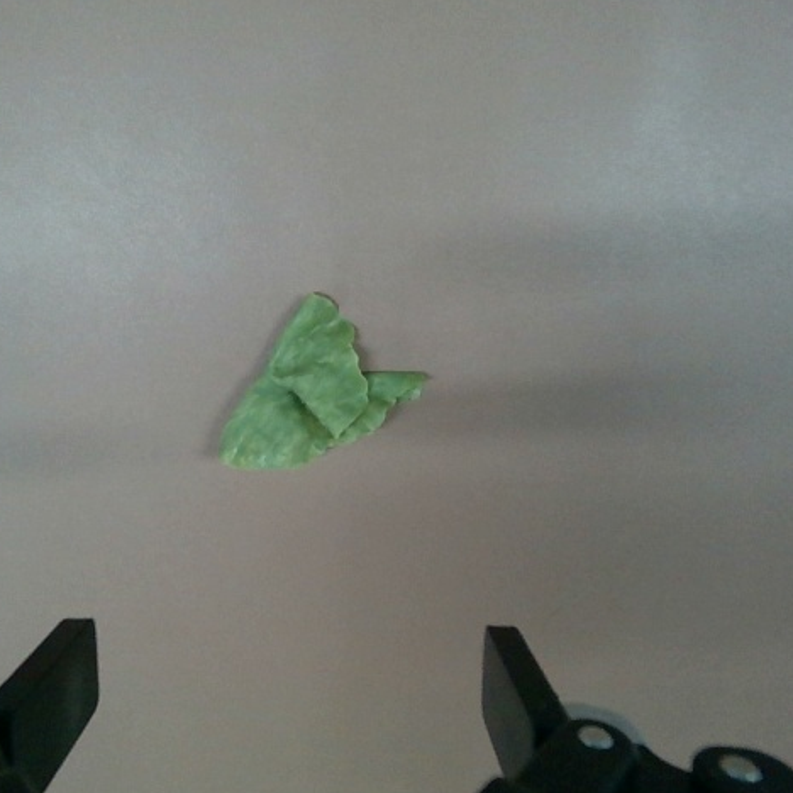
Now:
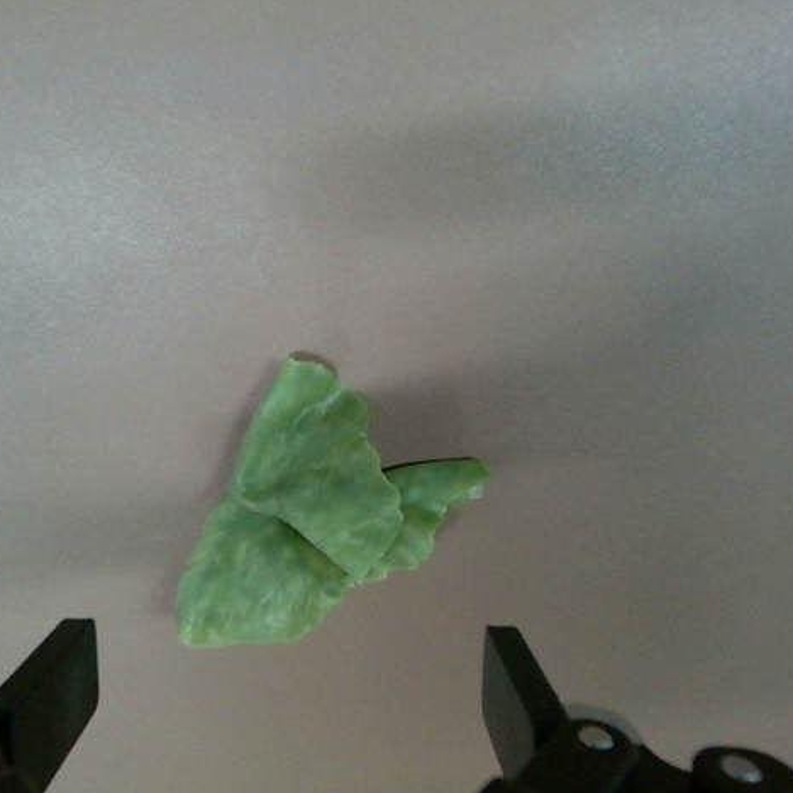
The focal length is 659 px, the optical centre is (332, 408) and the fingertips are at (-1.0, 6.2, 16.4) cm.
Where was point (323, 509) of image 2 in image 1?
[320, 388]
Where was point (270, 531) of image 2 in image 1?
[286, 400]
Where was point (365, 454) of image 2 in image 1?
[350, 357]
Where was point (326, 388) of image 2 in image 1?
[331, 316]
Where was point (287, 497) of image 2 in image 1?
[299, 377]
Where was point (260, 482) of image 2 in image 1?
[283, 367]
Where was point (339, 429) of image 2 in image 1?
[336, 341]
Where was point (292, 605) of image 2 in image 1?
[293, 446]
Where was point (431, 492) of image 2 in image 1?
[387, 389]
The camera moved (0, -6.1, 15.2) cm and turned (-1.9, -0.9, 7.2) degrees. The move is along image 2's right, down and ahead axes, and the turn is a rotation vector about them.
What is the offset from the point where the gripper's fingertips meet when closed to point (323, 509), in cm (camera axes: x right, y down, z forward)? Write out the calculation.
In image 1: (320, 388)
Lens distortion: small
Without the rotation = (320, 388) rotated by (1.9, 0.9, -7.2) degrees = (327, 367)
Parallax in y = 367 - 509 = -142 px
Pixels from centre = 367 - 408 = -41 px
Depth = (focal length · move down - pixels from centre · move ahead) / parallax = (659 · (-6.1) - (-41) · 15.2) / (-142) = (-4019.9 - (-623.2)) / (-142) = -3396.7 / (-142) = 23.9 cm
Right of the camera = (x - centre x) · depth / focal length = (323 - 332) · 23.9 / 659 = -0.3 cm
Down from the camera = (y - centre y) · depth / focal length = (509 - 408) · 23.9 / 659 = 3.7 cm
From the fingertips = (right, down, depth) - fingertips = (-0.3, 3.7, 23.9) - (-1.0, 6.2, 16.4) = (0.7, -2.5, 7.5) cm
Between the fingers? no
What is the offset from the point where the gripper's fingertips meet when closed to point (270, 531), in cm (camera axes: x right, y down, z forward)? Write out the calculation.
In image 1: (286, 400)
Lens distortion: small
Without the rotation = (286, 400) rotated by (1.9, 0.9, -7.2) degrees = (294, 383)
Parallax in y = 383 - 531 = -148 px
Pixels from centre = 383 - 408 = -25 px
Depth = (focal length · move down - pixels from centre · move ahead) / parallax = (659 · (-6.1) - (-25) · 15.2) / (-148) = (-4019.9 - (-380)) / (-148) = -3639.9 / (-148) = 24.6 cm
Right of the camera = (x - centre x) · depth / focal length = (270 - 332) · 24.6 / 659 = -2.3 cm
Down from the camera = (y - centre y) · depth / focal length = (531 - 408) · 24.6 / 659 = 4.6 cm
From the fingertips = (right, down, depth) - fingertips = (-2.3, 4.6, 24.6) - (-1.0, 6.2, 16.4) = (-1.3, -1.6, 8.2) cm
Between the fingers? no
